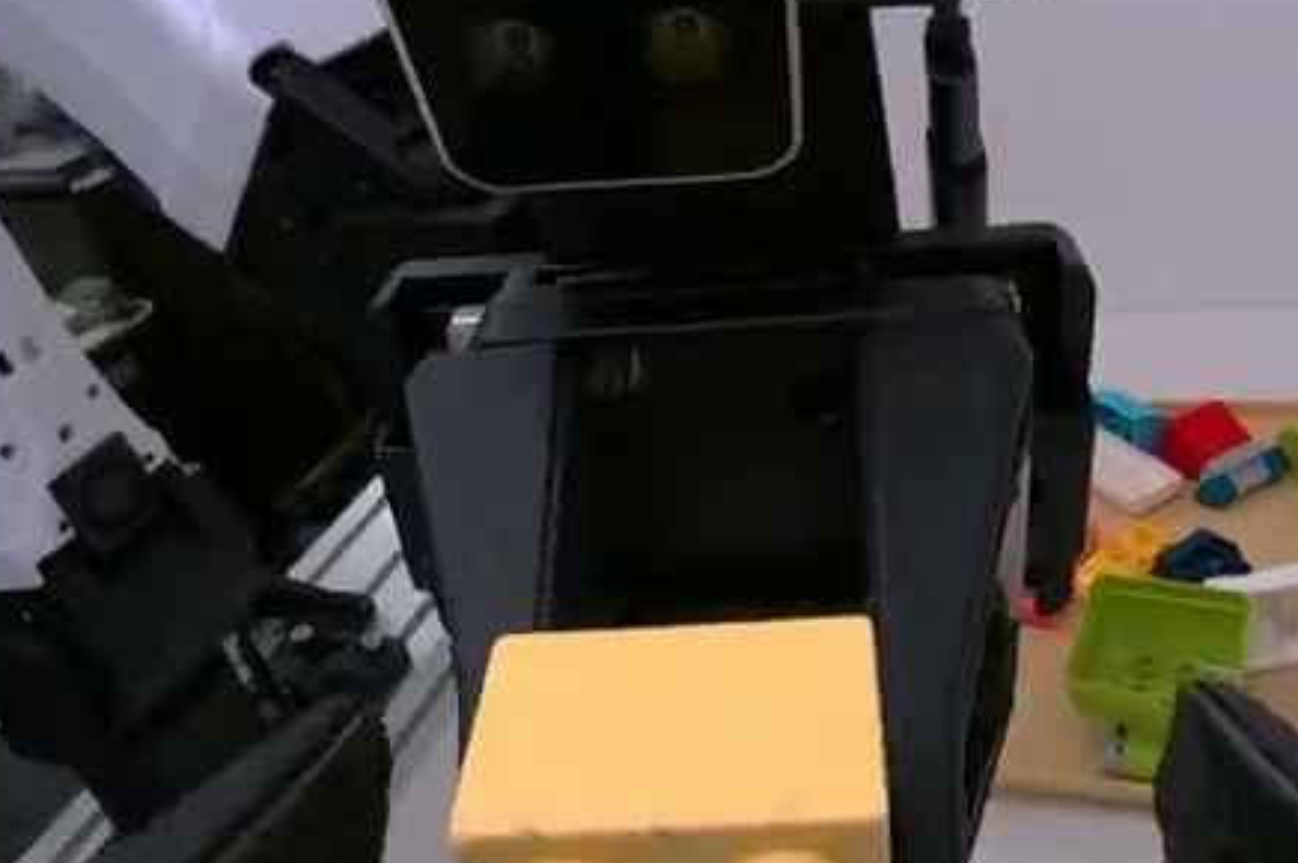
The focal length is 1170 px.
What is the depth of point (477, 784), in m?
0.09
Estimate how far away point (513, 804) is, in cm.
8.3
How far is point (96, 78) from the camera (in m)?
0.26
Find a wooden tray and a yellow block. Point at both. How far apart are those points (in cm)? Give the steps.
Wooden tray: pixel (1284, 522), depth ≈ 56.4 cm
Yellow block: pixel (668, 804), depth ≈ 8.2 cm
Offset across the image ≈ 26.2 cm
Depth offset = 56.4 − 8.2 = 48.2 cm
Distance = √(offset across the image² + depth offset²) = √(26.2² + 48.2²) = 54.9 cm
